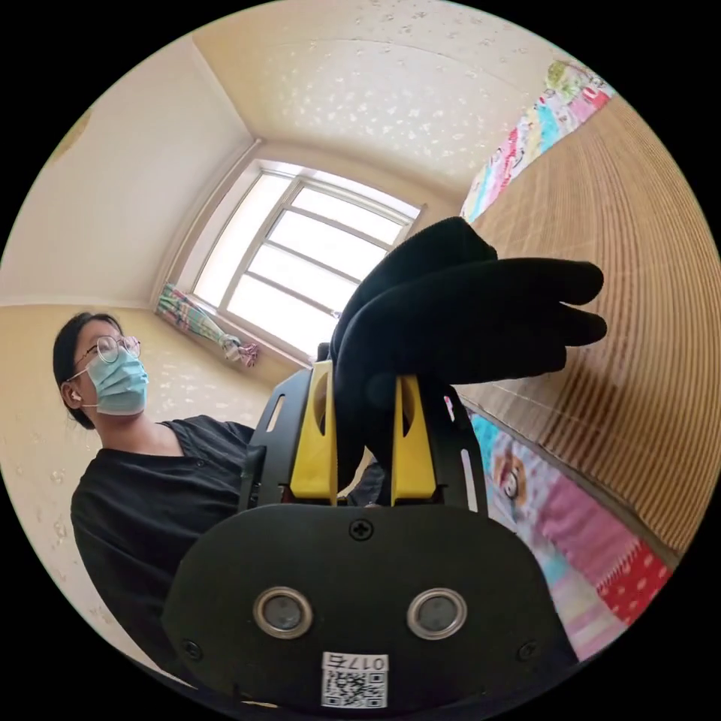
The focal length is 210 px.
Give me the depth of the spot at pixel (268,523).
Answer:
Around 4.4 cm.
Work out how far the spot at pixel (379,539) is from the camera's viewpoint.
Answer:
Roughly 4.3 cm.
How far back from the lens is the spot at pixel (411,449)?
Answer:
Its depth is about 7.3 cm.
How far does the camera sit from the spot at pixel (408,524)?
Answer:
Roughly 4.5 cm.
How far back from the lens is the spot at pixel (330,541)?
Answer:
It's roughly 4.2 cm from the lens.
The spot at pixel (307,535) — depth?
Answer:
About 4.3 cm.
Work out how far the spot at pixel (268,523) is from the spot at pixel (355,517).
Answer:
Straight line: 2.4 cm.
